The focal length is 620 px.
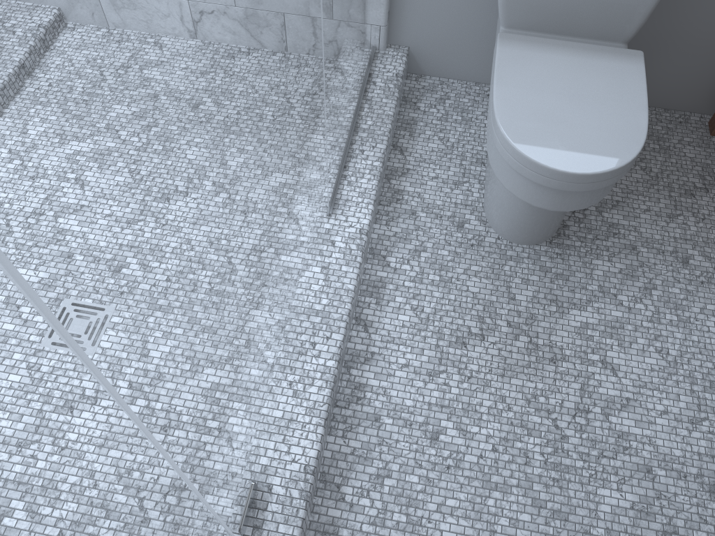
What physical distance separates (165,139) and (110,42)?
2.06ft

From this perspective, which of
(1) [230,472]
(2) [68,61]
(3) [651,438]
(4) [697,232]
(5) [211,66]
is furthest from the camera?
(2) [68,61]

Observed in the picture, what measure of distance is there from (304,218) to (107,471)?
3.17 feet

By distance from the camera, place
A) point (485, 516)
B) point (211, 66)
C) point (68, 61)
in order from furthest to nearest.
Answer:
point (68, 61) → point (211, 66) → point (485, 516)

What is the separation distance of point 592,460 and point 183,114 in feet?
5.56

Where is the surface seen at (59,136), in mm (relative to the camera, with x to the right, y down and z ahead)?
(-1135, -501, 2355)

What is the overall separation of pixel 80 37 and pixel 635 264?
2.26 meters

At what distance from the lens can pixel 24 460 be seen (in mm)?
1965

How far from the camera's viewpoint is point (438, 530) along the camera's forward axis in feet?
4.40

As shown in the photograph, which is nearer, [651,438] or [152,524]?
[651,438]

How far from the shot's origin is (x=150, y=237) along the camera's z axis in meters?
2.01

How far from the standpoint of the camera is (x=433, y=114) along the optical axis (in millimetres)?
2040

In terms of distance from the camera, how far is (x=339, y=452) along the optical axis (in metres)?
1.43

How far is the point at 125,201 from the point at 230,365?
81cm

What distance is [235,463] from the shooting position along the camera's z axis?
65.7 inches

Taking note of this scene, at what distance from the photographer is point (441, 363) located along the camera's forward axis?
1.56m

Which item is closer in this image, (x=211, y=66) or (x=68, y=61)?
(x=211, y=66)

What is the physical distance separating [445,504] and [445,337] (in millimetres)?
412

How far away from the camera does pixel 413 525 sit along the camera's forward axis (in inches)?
53.0

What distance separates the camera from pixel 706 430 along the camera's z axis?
147 cm

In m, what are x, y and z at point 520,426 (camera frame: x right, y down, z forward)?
(0.39, 0.38, 1.47)

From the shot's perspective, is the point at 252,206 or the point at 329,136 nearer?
the point at 252,206

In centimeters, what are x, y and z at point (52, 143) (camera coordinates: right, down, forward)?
(-116, -47, 235)
